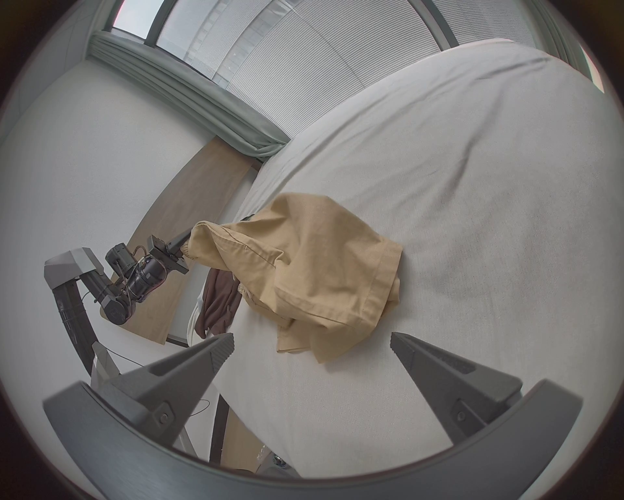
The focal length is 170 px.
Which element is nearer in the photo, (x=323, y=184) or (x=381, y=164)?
(x=381, y=164)

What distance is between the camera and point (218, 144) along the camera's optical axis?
1.08m

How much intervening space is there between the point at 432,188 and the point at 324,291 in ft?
0.68

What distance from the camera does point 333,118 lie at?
70.7 centimetres

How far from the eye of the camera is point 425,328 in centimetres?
14.0

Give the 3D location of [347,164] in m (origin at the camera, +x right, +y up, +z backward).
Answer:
(0.089, 0.212, -0.385)

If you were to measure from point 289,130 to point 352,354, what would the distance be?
4.892 feet

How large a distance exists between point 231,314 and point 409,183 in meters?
0.51

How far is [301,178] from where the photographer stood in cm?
55.4

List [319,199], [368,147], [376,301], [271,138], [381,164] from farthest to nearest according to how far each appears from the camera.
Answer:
[271,138] → [368,147] → [381,164] → [319,199] → [376,301]

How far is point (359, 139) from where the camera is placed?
0.41 metres

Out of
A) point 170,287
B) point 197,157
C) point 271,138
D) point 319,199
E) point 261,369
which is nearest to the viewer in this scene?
point 319,199

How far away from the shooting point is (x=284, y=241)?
28.2 cm

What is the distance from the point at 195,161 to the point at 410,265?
1354mm

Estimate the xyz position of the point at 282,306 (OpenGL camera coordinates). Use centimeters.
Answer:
(-3.0, -5.7, -16.8)

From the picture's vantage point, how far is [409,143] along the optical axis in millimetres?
268

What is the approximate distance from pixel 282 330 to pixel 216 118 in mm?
1453

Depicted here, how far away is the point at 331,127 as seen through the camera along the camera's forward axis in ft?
2.10

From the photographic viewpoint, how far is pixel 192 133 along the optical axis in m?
0.96

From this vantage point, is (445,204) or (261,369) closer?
(445,204)

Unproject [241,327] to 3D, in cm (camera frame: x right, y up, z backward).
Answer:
(-17.4, -18.9, -37.7)

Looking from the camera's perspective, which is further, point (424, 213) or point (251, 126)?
point (251, 126)

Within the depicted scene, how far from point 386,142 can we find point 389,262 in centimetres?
31.1
